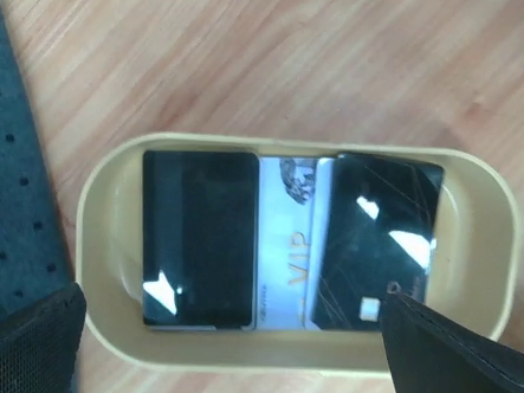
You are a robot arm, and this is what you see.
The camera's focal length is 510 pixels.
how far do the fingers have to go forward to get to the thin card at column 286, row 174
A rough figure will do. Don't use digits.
Ten centimetres
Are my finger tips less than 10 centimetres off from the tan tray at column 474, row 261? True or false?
False
